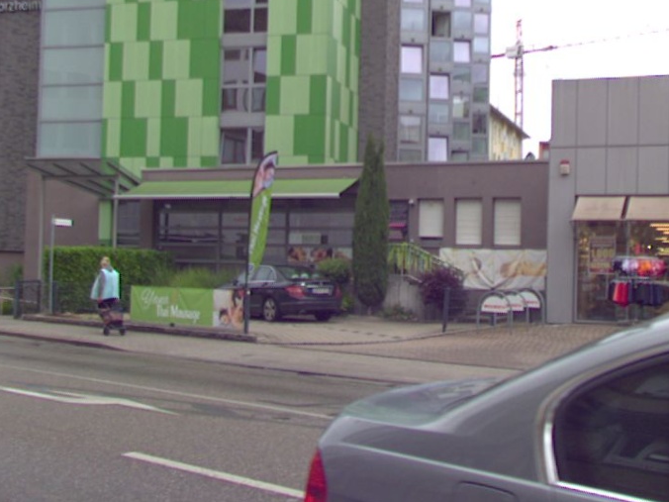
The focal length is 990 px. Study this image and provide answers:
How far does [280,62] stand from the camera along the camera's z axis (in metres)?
32.4

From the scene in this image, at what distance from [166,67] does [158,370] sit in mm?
20638

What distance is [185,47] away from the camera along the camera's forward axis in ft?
109

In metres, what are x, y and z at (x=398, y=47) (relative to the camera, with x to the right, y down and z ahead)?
(2.41, -7.46, 37.01)

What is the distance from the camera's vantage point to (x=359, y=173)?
1115 inches

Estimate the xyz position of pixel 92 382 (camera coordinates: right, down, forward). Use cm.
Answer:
(-300, 158, 1243)

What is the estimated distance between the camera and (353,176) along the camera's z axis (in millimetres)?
28396

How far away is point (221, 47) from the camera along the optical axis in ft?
109

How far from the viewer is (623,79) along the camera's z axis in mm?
22691

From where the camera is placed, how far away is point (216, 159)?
109ft

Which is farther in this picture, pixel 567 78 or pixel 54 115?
pixel 54 115

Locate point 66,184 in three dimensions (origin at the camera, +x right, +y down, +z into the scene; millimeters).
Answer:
(-8605, -2101, 32213)

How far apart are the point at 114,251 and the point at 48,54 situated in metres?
9.77

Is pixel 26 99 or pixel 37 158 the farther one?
pixel 26 99

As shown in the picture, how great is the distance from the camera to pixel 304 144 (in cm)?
3205

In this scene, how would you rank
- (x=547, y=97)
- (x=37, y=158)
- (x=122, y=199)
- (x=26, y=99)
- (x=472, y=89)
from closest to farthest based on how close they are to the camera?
(x=547, y=97) < (x=122, y=199) < (x=37, y=158) < (x=26, y=99) < (x=472, y=89)

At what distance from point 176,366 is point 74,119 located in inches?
830

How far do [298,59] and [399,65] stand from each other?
20.0 ft

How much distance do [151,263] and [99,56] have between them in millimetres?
9095

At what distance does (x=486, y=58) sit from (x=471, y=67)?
5.50 m

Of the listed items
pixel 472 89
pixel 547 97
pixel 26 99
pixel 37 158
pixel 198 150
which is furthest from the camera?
pixel 472 89

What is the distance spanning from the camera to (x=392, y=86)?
119 feet

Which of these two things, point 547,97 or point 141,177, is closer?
point 547,97
